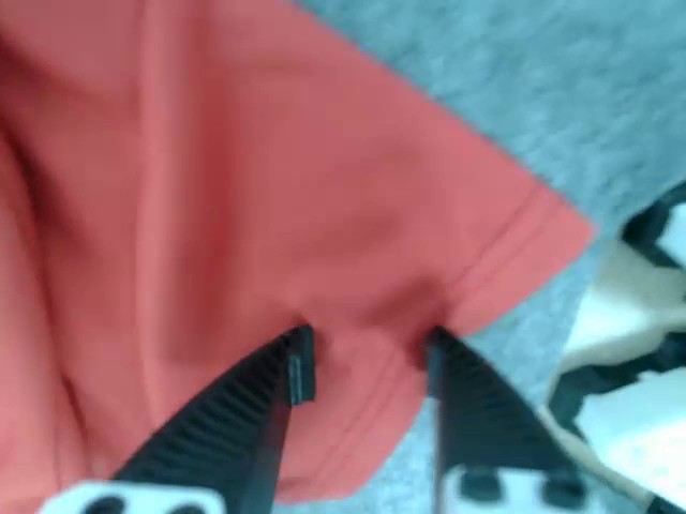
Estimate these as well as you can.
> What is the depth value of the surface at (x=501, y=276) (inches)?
5.4 inches
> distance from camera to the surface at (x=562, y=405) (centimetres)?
14.8 centimetres
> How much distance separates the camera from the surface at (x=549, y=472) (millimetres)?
80 millimetres
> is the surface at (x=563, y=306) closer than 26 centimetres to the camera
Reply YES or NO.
YES
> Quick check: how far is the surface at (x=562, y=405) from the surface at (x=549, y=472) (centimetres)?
7.7 centimetres
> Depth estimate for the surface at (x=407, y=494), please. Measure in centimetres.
16.0 centimetres
